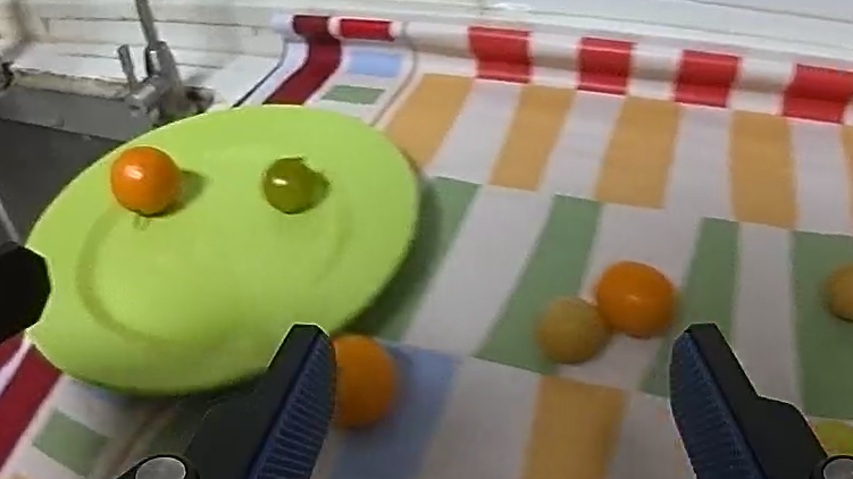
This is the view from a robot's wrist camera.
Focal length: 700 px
Input: Quick check: width of the orange located at x=635, y=297?
Output: 3.4 cm.
Input: Depth of the lime-green plate located at x=186, y=297 from the viewer?
Output: 30.7 cm.
Input: Measure how far the lime-green plate located at x=186, y=297 and the orange located at x=635, y=297 are from each other.
Output: 20.8 cm.
Input: Estimate depth: the orange located at x=635, y=297.
Output: 27.9 cm.
